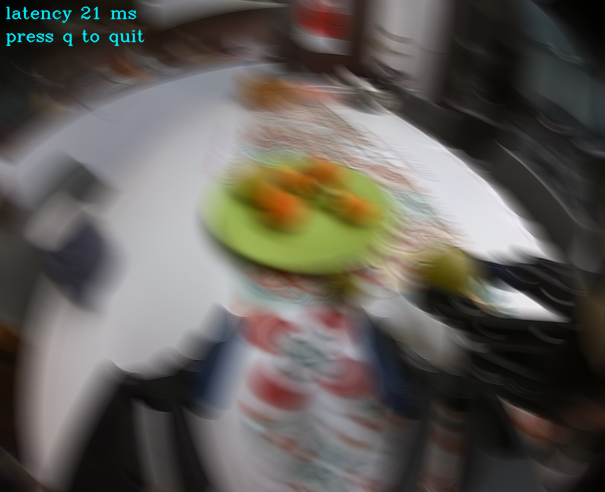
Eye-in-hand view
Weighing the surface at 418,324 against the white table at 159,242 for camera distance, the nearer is the surface at 418,324.
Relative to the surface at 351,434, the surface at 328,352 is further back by 1.7 inches.
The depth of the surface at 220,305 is 7.6 inches.
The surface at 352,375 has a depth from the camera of 6.1 inches.
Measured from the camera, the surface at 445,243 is 10.1 inches away.
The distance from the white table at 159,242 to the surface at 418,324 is 11.4 inches.
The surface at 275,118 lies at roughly 22.8 inches from the camera.
